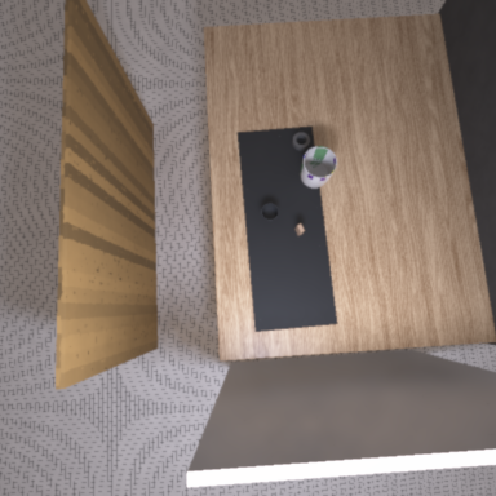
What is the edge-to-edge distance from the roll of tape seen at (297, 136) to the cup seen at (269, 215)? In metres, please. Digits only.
0.205

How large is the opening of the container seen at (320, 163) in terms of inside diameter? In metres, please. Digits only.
0.091

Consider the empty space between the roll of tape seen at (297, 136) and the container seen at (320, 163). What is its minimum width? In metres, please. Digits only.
0.042

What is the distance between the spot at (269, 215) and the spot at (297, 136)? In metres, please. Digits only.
0.263

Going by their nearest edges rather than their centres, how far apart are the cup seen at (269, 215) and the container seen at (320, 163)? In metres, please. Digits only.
0.119

